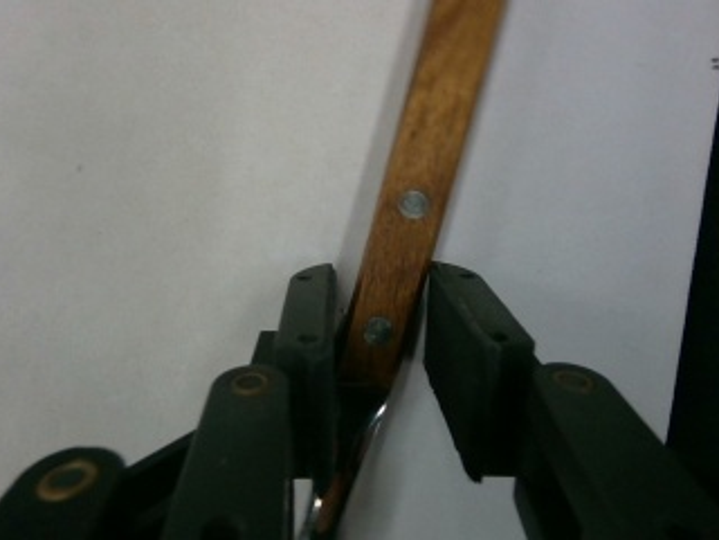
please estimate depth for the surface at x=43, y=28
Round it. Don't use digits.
eleven centimetres
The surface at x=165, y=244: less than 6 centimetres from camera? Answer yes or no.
no
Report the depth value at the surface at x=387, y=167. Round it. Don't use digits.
ten centimetres
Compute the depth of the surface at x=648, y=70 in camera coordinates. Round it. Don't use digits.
twelve centimetres
